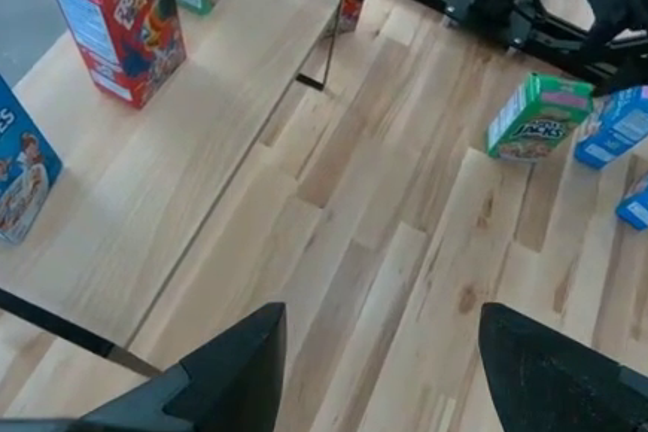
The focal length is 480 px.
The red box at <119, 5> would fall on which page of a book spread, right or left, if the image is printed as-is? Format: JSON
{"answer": "left"}
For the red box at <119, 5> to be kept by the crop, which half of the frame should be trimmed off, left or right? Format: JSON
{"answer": "right"}
